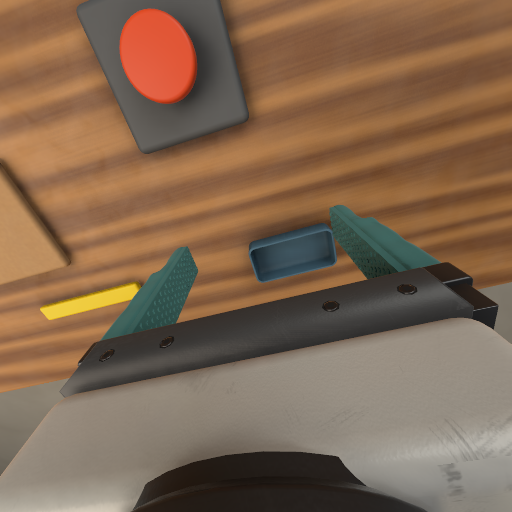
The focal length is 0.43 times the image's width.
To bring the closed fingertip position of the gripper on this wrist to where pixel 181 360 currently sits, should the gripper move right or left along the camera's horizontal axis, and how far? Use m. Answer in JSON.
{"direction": "left", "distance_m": 0.023}

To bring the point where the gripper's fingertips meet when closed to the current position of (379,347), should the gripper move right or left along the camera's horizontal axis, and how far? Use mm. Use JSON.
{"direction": "right", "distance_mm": 23}

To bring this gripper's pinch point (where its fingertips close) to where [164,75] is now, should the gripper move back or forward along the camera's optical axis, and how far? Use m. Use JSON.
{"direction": "forward", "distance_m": 0.041}

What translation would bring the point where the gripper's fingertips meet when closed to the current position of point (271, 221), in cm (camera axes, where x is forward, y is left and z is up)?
(15.9, -2.0, 3.9)

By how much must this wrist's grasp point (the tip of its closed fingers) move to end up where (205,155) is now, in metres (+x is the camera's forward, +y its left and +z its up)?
(0.119, 0.068, 0.117)

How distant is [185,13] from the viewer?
0.231 m

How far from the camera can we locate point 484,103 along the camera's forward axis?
282mm

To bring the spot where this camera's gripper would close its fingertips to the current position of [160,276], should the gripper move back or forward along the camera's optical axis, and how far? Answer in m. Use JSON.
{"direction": "back", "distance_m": 0.040}

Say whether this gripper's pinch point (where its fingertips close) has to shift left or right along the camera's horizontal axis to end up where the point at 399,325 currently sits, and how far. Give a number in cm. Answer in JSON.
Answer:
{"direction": "right", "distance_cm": 3.1}

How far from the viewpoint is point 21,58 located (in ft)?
0.850

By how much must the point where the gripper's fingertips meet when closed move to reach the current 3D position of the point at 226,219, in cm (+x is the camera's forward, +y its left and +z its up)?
(15.7, 4.5, 4.1)

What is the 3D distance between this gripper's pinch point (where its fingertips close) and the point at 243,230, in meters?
0.168

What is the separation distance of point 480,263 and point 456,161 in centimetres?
18.0

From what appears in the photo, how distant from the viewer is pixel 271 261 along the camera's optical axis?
0.371 metres

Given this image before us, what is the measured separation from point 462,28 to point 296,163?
0.213 metres

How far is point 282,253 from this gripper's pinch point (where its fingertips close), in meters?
0.183

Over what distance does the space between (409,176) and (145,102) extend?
1.111ft

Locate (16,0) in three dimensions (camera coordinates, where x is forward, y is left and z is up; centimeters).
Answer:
(23.8, 24.0, 25.7)

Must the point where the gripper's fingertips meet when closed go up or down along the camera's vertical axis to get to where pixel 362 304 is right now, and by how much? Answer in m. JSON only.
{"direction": "down", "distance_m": 0.025}

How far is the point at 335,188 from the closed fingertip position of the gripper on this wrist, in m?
0.192
